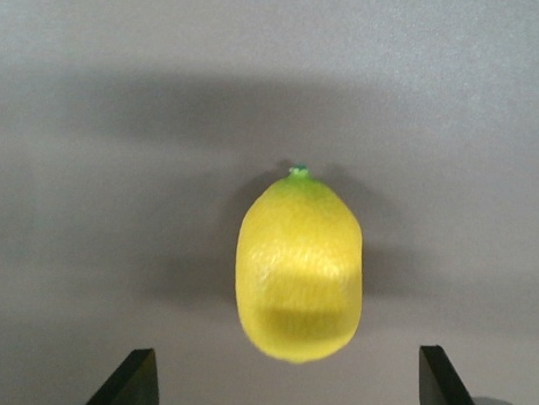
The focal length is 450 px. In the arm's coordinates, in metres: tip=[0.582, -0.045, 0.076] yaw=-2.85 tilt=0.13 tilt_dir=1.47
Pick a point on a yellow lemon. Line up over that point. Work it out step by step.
Yellow lemon: pixel (298, 268)
Going straight down, the gripper lands at: (293, 325)
Gap right in the image ≈ 0.003 m
Gap up in the image ≈ 0.025 m
Image right, in the arm's axes = (cos(yaw), sin(yaw)) = (cos(-2.85), sin(-2.85)) = (-0.958, -0.287)
Image up, in the arm's axes = (-sin(yaw), cos(yaw)) = (0.287, -0.958)
Move = gap right × image right + gap up × image up = 0.003 × (-0.958, -0.287) + 0.025 × (0.287, -0.958) = (0.004, -0.025) m
New position = tip + move = (0.582, -0.045) + (0.004, -0.025) = (0.586, -0.070) m
Length of the move = √(0.004² + (-0.025)²) = 0.025 m
Already lined up (within 0.02 m)? 0.025 ≥ 0.02, so no
